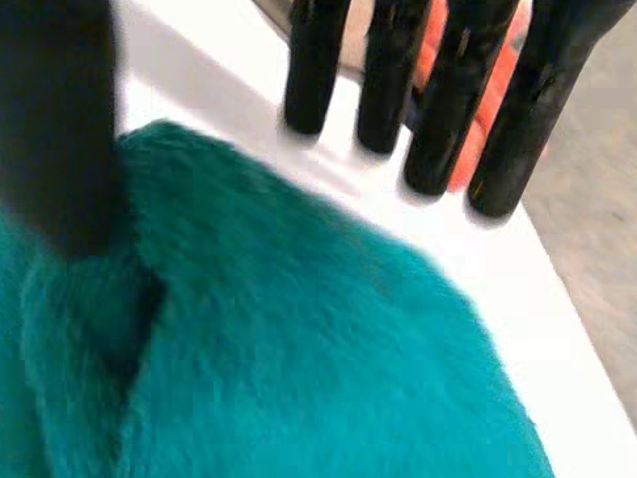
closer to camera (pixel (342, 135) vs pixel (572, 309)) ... Pixel (342, 135).
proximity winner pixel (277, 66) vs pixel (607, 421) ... Pixel (277, 66).
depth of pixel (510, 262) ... 21.4 inches.
